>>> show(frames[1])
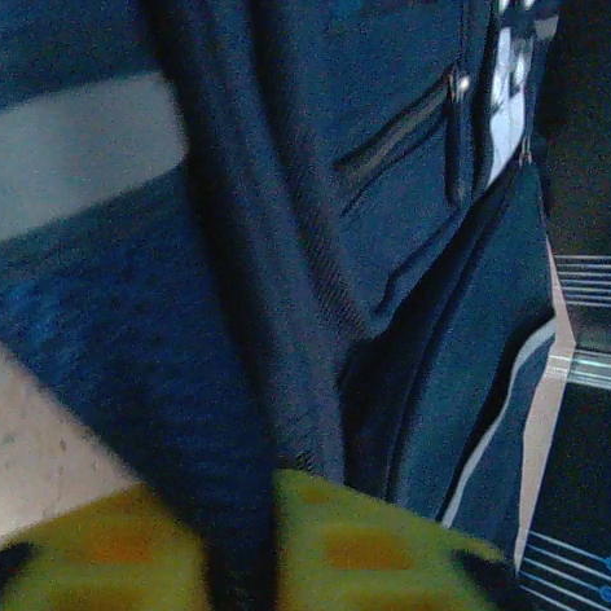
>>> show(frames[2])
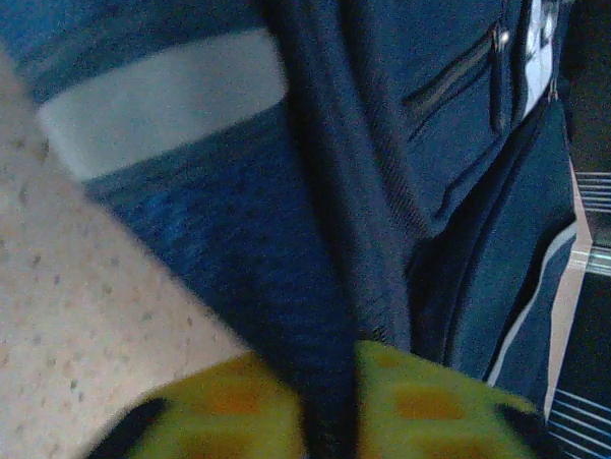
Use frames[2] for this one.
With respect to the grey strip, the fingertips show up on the right side of the frame.
